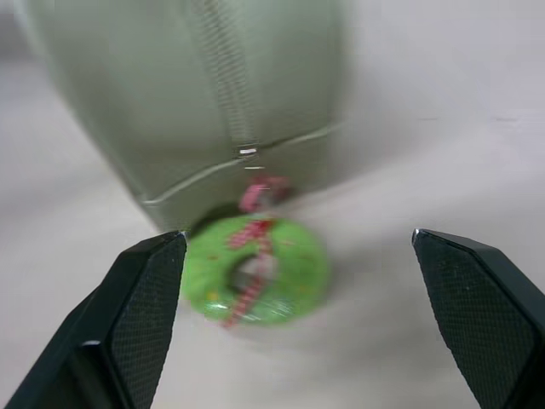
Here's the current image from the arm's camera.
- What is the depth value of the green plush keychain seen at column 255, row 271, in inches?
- Around 6.4 in.
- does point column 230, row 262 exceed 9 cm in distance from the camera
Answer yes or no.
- Yes.
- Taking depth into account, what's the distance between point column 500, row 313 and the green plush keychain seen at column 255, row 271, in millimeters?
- Around 111 mm.
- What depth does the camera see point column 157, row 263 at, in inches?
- Around 3.1 in.
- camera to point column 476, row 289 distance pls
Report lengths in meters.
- Around 0.073 m.
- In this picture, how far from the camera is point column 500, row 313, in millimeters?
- Around 66 mm.
